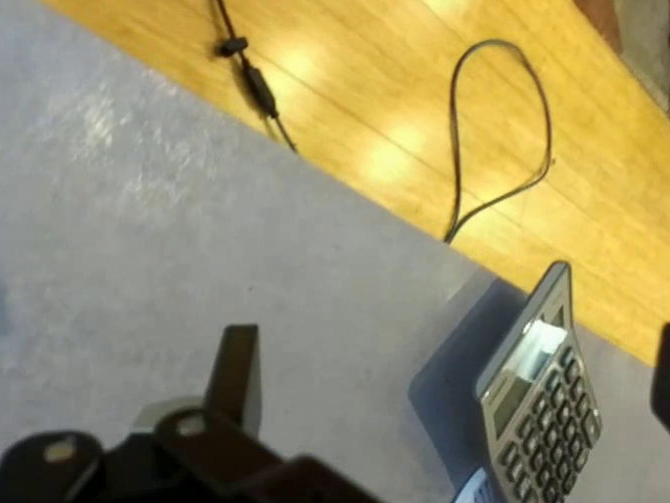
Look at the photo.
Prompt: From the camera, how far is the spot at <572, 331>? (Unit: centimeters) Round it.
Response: 41

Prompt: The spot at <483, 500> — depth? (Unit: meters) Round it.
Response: 0.39

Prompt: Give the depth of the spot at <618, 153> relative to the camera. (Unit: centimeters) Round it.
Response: 183

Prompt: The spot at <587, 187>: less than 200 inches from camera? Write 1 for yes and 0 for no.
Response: 1

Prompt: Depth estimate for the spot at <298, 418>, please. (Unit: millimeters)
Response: 294

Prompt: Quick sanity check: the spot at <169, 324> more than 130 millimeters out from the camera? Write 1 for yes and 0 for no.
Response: 1

